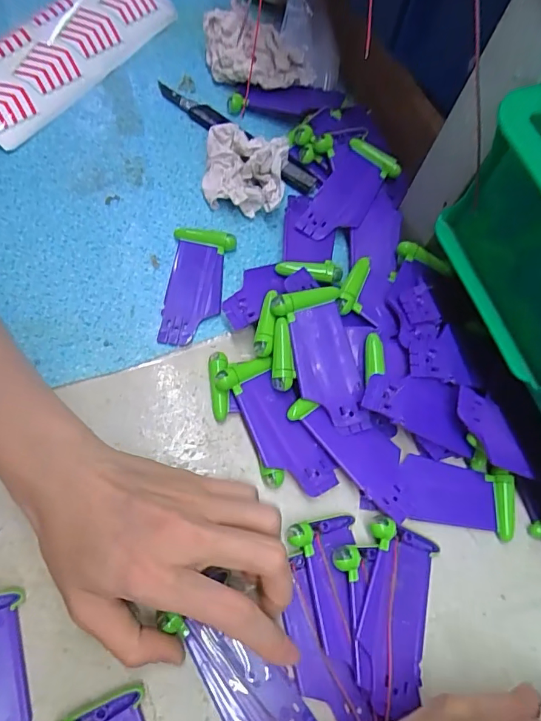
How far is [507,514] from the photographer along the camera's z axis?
0.28 meters

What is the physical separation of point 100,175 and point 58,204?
0.04 metres

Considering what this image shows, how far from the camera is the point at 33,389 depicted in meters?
0.24

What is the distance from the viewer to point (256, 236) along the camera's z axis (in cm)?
34.6

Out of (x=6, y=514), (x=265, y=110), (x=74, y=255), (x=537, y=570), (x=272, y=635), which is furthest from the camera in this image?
(x=265, y=110)

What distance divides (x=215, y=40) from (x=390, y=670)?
1.490 ft

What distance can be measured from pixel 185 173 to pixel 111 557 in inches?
11.06

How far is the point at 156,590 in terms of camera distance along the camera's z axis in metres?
0.20

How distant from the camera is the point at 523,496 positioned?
11.24 inches

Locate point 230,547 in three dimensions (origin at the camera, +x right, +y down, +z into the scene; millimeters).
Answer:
(-19, 86, 207)

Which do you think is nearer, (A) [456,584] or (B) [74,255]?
(A) [456,584]

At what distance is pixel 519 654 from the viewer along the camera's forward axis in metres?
0.25

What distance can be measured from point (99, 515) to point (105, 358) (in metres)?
0.11

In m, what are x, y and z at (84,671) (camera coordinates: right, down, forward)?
(-0.095, 0.158, 0.222)

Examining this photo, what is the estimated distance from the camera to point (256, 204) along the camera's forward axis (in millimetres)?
338

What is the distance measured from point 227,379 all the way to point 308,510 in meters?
0.09

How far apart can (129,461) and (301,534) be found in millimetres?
101

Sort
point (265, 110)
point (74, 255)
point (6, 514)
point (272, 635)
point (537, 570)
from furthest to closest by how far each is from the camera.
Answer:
point (265, 110), point (74, 255), point (537, 570), point (6, 514), point (272, 635)

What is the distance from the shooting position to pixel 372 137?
354mm

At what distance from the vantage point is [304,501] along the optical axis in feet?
0.89

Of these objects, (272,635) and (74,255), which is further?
(74,255)

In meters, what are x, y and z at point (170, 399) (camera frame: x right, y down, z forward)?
(-0.064, 0.025, 0.286)
